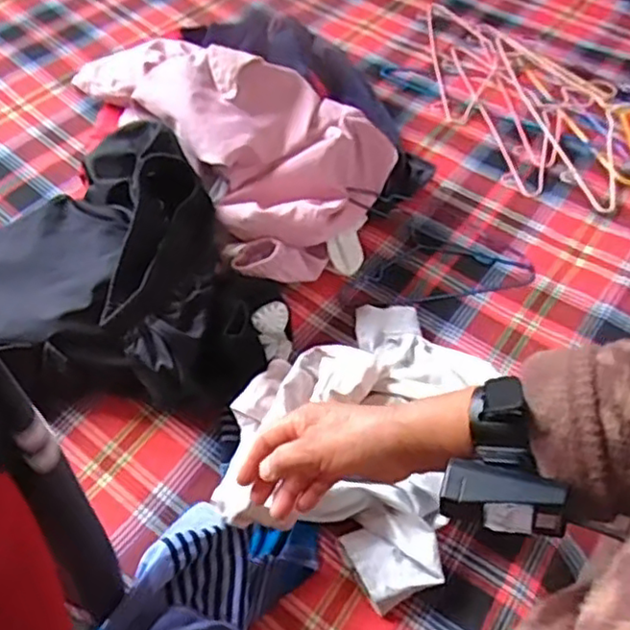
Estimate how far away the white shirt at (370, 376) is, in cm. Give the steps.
Edges: (450, 348), (380, 615)
Actual size ≈ 30.6 cm
Size in the image = √((450 - 380)² + (615 - 348)²) = 276 px
Focal length ≈ 650 px
Distance = focal length · actual size / size in the image = 650 · 30.6 / 276 = 72.1 cm
